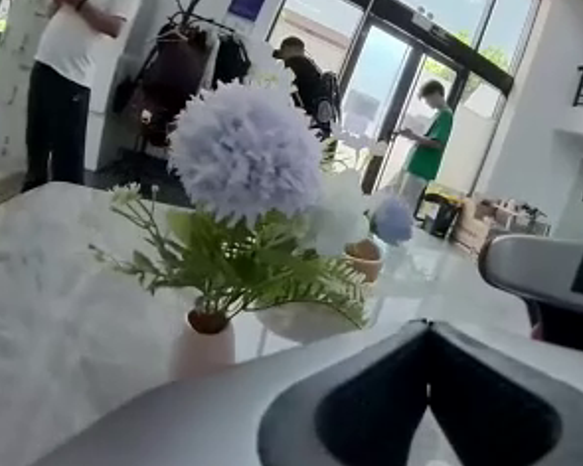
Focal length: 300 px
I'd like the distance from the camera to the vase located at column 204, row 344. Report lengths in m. 0.237 m from the camera.
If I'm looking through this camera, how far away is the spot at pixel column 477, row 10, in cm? 292.0 cm from the camera.
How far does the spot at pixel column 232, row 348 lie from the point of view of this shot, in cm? Maybe 25.5 cm.
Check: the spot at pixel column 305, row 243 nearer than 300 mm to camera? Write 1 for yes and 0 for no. 1
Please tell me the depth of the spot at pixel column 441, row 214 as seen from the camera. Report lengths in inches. Somewhere near 151.6 in.
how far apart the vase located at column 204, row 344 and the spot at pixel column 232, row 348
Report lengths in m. About 0.027 m, straight-line.
